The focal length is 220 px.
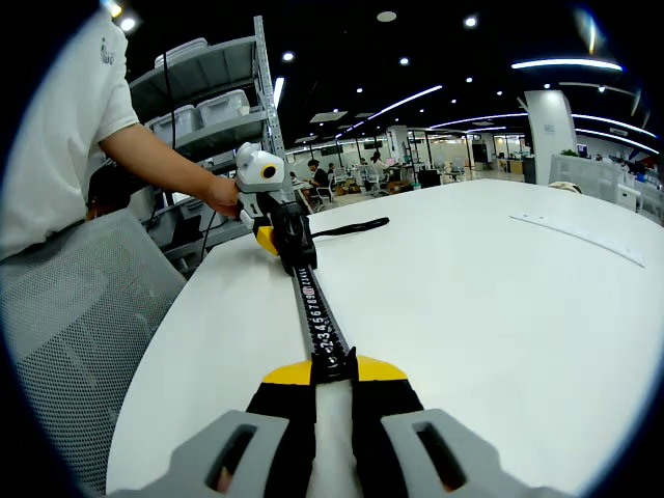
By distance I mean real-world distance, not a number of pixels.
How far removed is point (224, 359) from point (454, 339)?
0.556 feet

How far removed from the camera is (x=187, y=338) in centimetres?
17.6

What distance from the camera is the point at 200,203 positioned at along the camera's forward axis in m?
1.076

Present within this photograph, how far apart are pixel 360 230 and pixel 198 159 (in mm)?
1484

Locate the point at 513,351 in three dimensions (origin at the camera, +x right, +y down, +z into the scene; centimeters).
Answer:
(11.0, 5.8, 9.3)

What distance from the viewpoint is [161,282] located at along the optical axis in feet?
0.922

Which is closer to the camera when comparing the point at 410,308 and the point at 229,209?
the point at 410,308

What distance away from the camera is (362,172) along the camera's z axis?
5.386 metres

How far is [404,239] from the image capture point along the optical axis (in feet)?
1.004

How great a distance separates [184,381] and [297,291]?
140mm

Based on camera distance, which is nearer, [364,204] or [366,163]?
[364,204]

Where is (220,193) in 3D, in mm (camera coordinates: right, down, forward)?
(-209, -117, 351)

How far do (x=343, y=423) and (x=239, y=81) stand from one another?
1.913m

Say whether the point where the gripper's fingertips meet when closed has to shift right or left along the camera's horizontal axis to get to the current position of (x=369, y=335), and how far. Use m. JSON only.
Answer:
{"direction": "right", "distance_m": 0.020}

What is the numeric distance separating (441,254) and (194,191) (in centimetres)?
42.9

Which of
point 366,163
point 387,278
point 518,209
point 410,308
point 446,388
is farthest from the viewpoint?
point 366,163

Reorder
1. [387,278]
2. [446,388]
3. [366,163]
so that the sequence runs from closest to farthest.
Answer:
1. [446,388]
2. [387,278]
3. [366,163]

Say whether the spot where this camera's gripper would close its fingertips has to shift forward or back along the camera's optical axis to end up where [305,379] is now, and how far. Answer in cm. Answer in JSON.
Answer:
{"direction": "back", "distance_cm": 3.7}

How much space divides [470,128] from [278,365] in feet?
24.195

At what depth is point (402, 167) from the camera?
471.3cm

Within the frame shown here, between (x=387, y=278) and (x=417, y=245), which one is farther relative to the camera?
(x=417, y=245)

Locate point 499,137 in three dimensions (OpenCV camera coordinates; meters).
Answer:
(4.982, -3.649, 4.516)

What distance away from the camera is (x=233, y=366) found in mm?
137

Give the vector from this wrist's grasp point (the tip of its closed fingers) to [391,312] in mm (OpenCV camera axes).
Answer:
(40, -19, 40)

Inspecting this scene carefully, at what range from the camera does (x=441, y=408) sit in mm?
82

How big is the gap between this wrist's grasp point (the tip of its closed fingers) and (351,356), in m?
0.017

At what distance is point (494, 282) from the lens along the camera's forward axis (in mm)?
161
